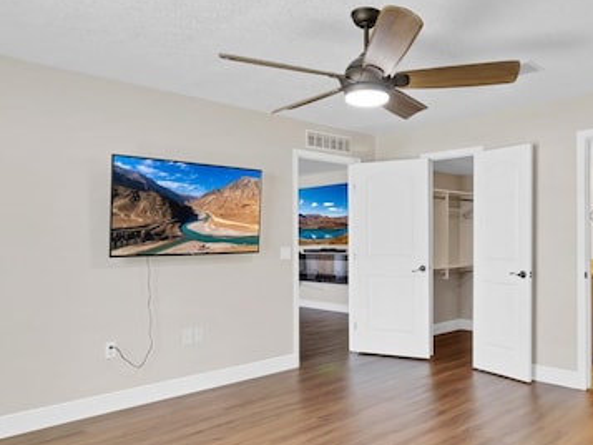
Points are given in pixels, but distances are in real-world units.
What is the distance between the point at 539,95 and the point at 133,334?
3853 mm

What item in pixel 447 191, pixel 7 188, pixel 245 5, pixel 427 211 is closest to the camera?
pixel 245 5

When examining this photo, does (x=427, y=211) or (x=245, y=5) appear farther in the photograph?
(x=427, y=211)

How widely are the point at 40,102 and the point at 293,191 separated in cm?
226

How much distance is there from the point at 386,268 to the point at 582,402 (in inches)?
90.7

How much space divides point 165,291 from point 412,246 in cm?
253

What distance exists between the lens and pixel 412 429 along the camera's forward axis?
3.34m

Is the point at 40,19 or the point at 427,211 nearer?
the point at 40,19

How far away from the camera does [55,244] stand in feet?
12.4

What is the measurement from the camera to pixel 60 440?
135 inches

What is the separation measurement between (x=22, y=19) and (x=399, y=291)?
3967 mm

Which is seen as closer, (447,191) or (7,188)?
(7,188)

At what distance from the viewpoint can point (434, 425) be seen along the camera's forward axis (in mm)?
3392

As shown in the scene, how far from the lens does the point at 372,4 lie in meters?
2.66

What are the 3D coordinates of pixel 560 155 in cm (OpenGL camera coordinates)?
(232, 59, -429)

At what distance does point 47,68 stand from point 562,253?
14.1ft

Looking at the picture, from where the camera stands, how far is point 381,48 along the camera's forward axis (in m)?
2.39

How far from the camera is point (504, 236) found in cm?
462

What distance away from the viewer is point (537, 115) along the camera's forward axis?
4.46 metres

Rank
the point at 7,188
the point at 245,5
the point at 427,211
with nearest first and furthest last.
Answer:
the point at 245,5 < the point at 7,188 < the point at 427,211

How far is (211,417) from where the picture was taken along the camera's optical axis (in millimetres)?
3748

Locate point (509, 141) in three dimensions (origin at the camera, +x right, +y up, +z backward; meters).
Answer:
(2.01, 0.76, -4.66)

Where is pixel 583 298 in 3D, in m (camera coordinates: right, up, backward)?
(2.45, -0.64, -4.11)
